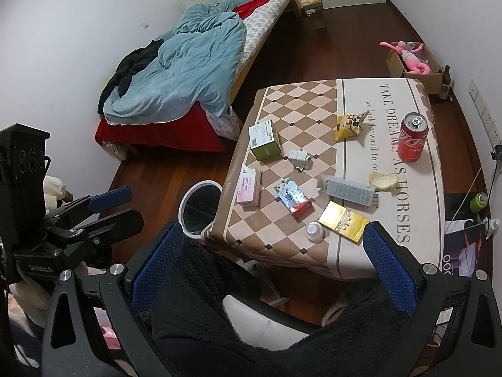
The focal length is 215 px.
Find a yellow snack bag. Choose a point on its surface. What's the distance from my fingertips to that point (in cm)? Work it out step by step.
Where the fingertips would meet: pixel (275, 220), depth ≈ 12.9 cm
Yellow snack bag: pixel (349, 126), depth ≈ 50.3 cm
Forward = object depth - fingertip depth = 50.3 - 12.9 = 37.4 cm
Right of the fingertips ≈ 18.7 cm
Down from the fingertips ≈ -12.2 cm
Total distance = √(forward² + right² + down²) = √(37.4² + 18.7² + (-12.2)²) = 43.6 cm
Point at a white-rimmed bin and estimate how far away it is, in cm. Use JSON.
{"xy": [182, 206], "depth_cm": 85.4}
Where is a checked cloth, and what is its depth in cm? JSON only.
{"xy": [309, 99], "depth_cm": 66.7}
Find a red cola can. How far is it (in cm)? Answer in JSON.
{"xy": [413, 142], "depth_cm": 37.4}
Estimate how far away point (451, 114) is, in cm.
84.6
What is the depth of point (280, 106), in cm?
69.6
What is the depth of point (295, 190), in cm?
47.5
